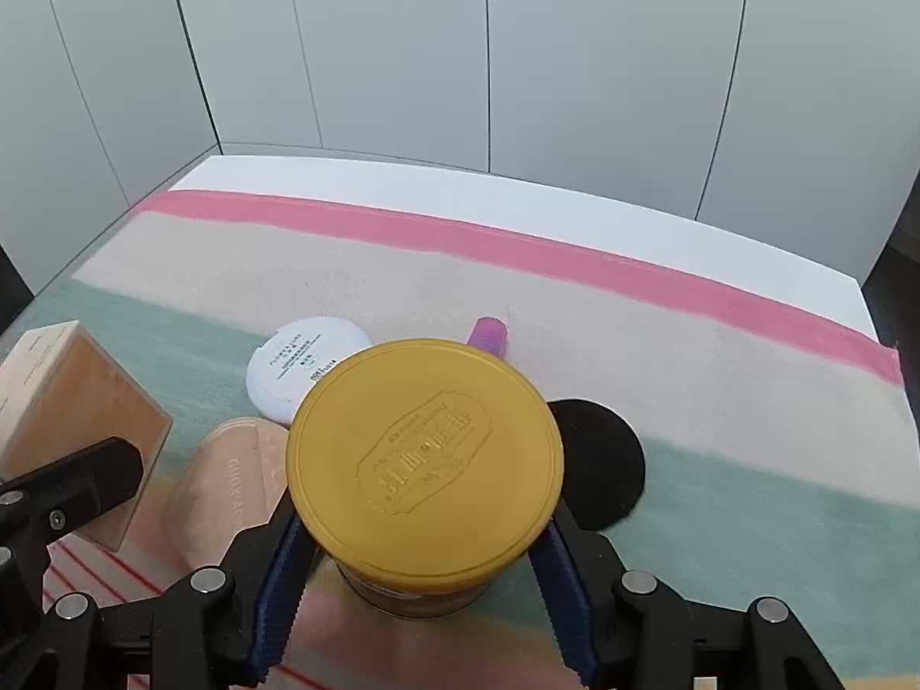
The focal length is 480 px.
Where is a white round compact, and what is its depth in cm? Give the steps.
Pixel: (300, 366)
Edges: (254, 406), (344, 318)
Size in pixels = √((344 − 254)² + (406 − 318)²) = 126 px
Physical size ≈ 5.4 cm
Distance from the camera = focal length × physical size / size in pixels = 480 × 5.4 / 126 = 20.6 cm
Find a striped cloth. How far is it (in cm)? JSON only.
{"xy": [765, 382], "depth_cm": 18.4}
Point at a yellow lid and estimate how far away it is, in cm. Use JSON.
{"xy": [428, 452], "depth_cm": 9.3}
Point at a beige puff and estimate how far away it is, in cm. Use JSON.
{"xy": [230, 483], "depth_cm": 15.7}
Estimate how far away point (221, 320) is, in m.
0.24
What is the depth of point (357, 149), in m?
1.14
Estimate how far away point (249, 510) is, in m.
0.15
